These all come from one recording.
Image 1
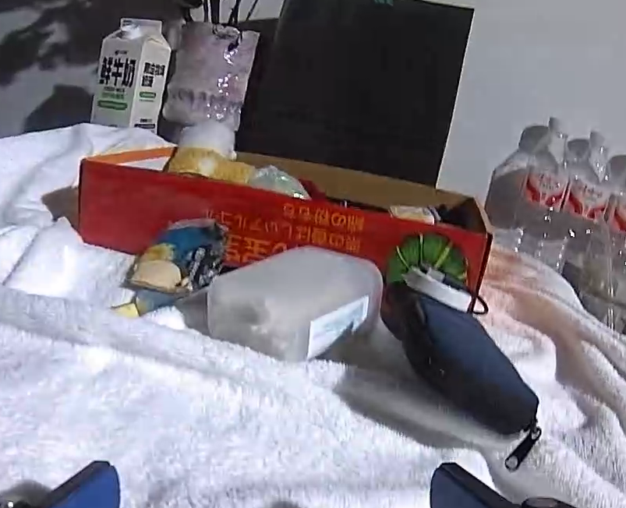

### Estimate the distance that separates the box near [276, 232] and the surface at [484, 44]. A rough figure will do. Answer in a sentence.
The direct distance between the box near [276, 232] and the surface at [484, 44] works out to 523 mm.

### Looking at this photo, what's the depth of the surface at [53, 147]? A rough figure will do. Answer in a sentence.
The camera sees the surface at [53, 147] at a depth of 581 mm.

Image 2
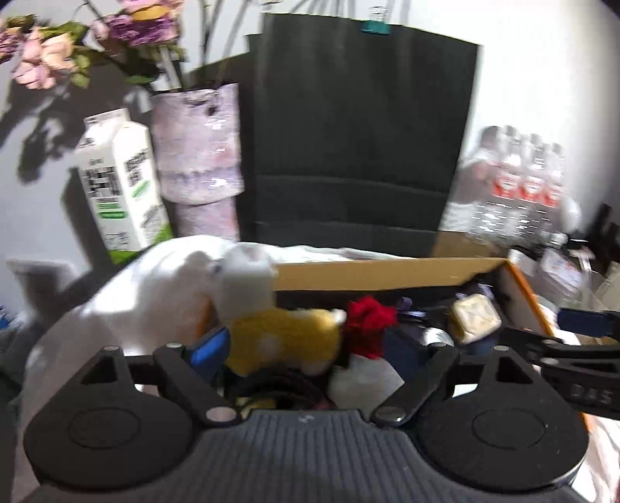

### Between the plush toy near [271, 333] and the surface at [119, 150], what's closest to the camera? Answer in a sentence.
Of the plush toy near [271, 333] and the surface at [119, 150], the camera is closer to the plush toy near [271, 333].

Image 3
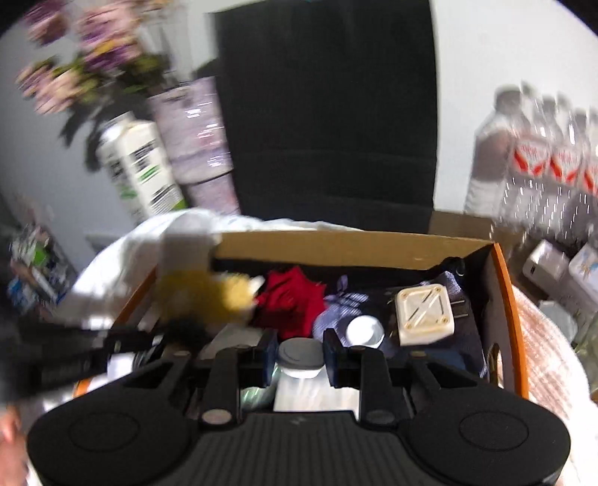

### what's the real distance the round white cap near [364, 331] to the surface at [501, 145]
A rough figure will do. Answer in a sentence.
The 3D distance between the round white cap near [364, 331] and the surface at [501, 145] comes to 330 mm.

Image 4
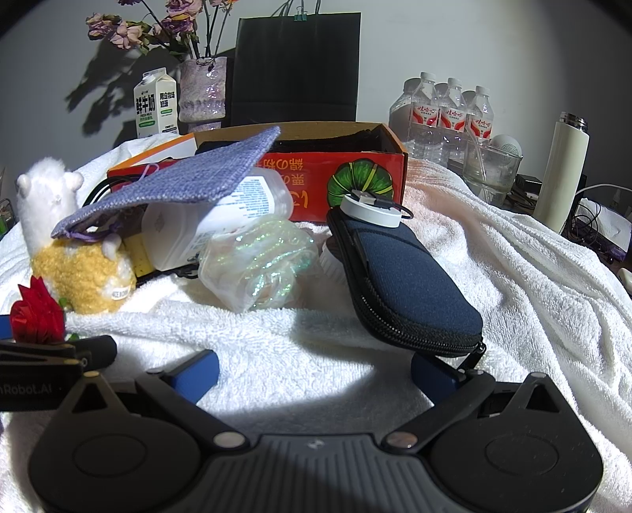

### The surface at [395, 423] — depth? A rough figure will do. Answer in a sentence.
From the viewpoint of this photo, the surface at [395, 423] is 125 mm away.

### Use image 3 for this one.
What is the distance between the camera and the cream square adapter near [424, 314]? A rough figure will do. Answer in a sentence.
The cream square adapter near [424, 314] is at a depth of 193 mm.

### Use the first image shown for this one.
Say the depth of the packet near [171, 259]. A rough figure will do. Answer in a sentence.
From the look of it, the packet near [171, 259] is 365 mm from the camera.

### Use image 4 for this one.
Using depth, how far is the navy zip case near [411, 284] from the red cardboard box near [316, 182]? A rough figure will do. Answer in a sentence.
The straight-line distance between the navy zip case near [411, 284] and the red cardboard box near [316, 182] is 158 mm.

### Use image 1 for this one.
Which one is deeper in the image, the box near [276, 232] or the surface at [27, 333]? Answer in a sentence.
Looking at the surface at [27, 333] and the box near [276, 232], the one further back is the box near [276, 232].

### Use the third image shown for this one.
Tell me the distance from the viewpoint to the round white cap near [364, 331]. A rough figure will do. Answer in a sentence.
The z-distance from the camera to the round white cap near [364, 331] is 217 mm.

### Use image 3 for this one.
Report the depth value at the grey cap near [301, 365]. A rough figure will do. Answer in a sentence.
The grey cap near [301, 365] is at a depth of 123 mm.

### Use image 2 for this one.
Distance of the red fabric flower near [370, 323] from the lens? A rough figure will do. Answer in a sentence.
The red fabric flower near [370, 323] appears at a camera distance of 251 mm.

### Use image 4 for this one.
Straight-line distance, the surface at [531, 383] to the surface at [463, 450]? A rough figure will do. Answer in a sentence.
distance from the surface at [531, 383] to the surface at [463, 450] is roughly 45 mm

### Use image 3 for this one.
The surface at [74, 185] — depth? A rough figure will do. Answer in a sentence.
Relative to the camera, the surface at [74, 185] sits at a depth of 728 mm.

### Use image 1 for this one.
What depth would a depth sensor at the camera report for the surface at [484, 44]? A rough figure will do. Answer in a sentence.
The camera is separated from the surface at [484, 44] by 766 mm.

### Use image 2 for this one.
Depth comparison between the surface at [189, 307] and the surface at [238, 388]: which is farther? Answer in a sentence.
Seen from the camera, of the surface at [189, 307] and the surface at [238, 388] the further one is the surface at [189, 307].

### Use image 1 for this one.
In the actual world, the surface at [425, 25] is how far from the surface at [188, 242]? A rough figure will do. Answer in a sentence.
Going straight from the surface at [425, 25] to the surface at [188, 242] covers 478 mm.

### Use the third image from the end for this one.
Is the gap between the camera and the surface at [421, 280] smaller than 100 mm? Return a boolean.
false

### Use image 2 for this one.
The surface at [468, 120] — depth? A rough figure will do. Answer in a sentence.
Looking through the camera, the surface at [468, 120] is about 274 mm away.

